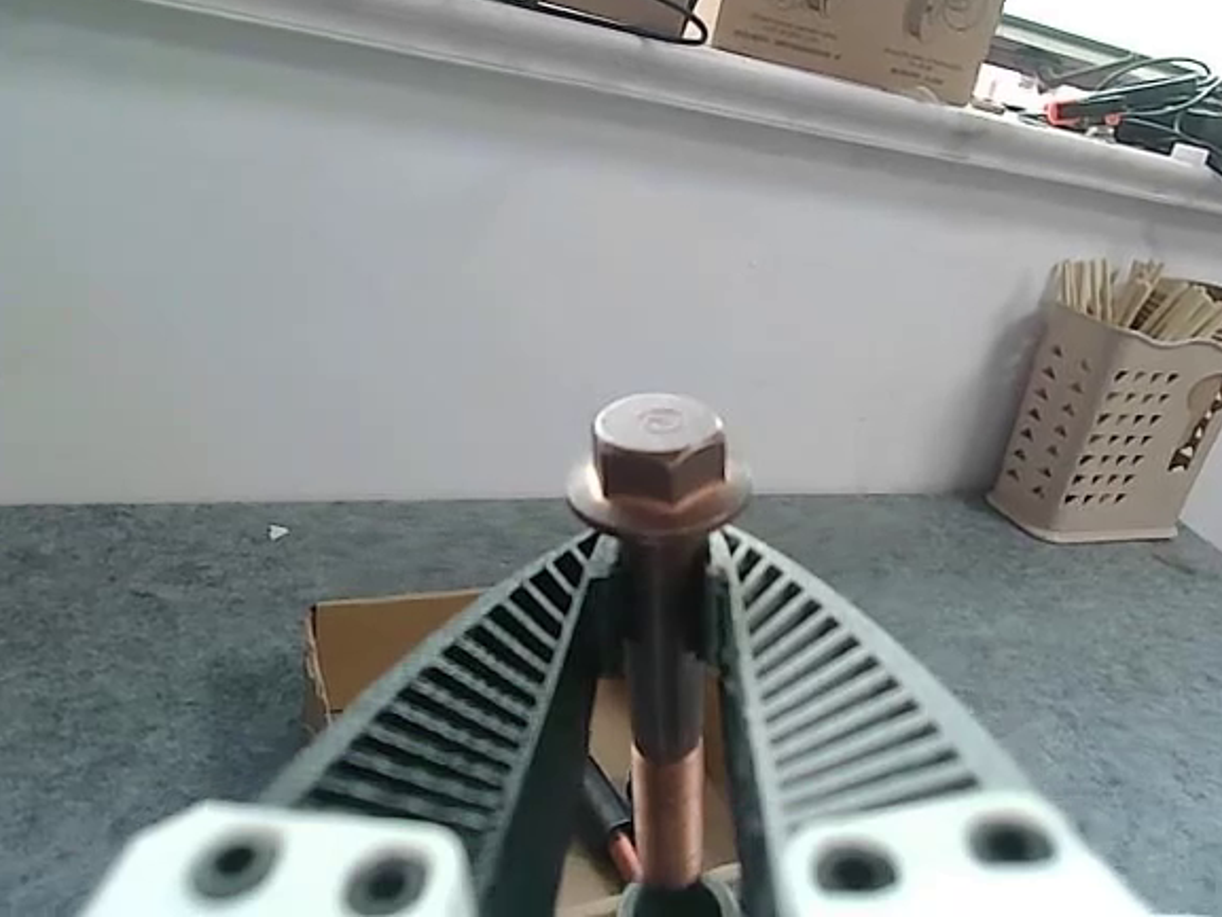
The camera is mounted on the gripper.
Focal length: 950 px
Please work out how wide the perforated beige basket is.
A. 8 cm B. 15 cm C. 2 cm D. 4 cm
B

